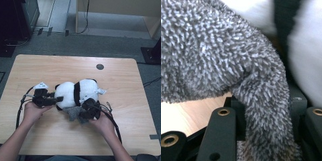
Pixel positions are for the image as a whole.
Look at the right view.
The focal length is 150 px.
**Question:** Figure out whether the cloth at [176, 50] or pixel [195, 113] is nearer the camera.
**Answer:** the cloth at [176, 50]

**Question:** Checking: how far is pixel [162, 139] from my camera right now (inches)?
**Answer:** 2.4 in

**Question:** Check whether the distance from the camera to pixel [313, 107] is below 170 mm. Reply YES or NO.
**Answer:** YES

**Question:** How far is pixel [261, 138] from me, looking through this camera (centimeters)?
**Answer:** 7.2 cm

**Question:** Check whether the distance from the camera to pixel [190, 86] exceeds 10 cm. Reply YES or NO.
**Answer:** NO

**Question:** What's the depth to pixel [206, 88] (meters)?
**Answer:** 0.076 m

